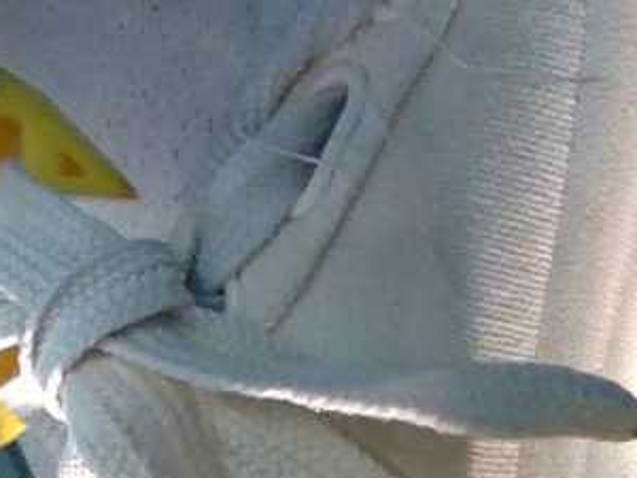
The knot at <96, 302> appears at a camera distance of 10.9 cm.
When the spot at pixel <173, 196> and the spot at pixel <353, 45> are compared by distance to the camera, the closer is the spot at pixel <353, 45>.
From where the picture was taken, the shoe at <616, 47> is about 10.4 cm away.
The distance of the shoe at <616, 47> from the knot at <96, 302> is about 7.4 cm.
Judging by eye, the spot at pixel <525, 428> is 10.2 cm from the camera.
The Euclidean distance from the spot at pixel <353, 45> to the spot at pixel <151, 173> measures 20.6 cm.
